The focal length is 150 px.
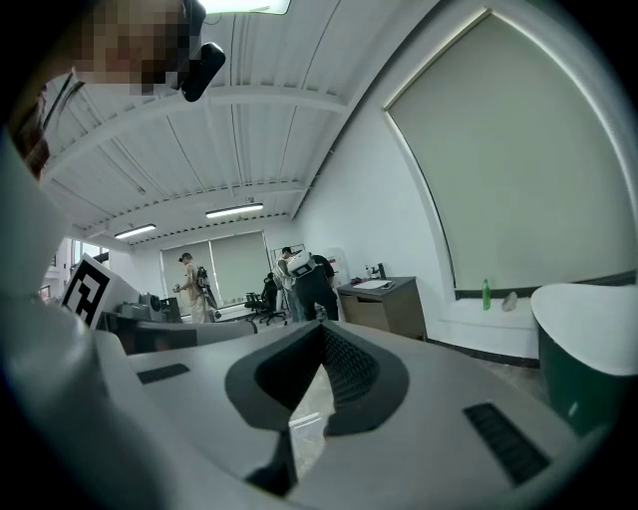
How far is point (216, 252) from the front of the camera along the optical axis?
4.003 m

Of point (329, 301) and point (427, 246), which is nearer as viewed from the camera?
point (427, 246)

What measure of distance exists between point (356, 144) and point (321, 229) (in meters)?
1.788

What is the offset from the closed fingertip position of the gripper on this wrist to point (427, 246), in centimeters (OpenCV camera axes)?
(93.0, -9.6, 105.4)

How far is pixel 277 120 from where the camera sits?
1.511 metres

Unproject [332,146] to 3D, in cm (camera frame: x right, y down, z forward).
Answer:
(17.3, -164.6, 209.0)

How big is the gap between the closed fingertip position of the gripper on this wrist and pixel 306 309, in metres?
2.077

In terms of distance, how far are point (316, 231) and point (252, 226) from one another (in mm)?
2168

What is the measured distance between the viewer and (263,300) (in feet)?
11.664

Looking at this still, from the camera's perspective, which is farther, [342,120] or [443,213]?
[342,120]

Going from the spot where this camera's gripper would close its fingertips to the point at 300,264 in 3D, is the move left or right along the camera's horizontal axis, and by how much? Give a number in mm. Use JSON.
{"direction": "left", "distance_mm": 257}

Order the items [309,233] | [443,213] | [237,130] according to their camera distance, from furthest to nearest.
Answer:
[309,233]
[237,130]
[443,213]

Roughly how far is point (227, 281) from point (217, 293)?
0.493m

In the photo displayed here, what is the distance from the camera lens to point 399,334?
3.724ft

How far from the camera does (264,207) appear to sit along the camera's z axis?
3.953 m

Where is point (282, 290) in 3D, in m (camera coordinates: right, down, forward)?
(-0.838, 0.843, 3.141)

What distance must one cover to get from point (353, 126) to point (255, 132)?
50.63 inches

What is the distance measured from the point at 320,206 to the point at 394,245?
1.849m

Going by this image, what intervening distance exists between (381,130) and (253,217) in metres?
4.087

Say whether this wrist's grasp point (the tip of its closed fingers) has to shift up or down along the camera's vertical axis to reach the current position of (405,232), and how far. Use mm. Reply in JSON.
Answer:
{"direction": "up", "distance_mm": 236}

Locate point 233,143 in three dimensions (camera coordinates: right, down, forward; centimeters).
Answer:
(-121.3, -149.0, 165.0)

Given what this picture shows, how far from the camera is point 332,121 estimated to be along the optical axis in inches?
64.62

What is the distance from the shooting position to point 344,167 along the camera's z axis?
198.0 cm

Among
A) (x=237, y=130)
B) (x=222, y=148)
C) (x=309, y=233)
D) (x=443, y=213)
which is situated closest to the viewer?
(x=443, y=213)

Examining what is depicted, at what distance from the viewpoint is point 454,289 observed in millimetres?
1116

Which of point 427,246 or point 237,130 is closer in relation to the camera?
point 427,246

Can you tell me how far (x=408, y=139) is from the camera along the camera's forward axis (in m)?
1.194
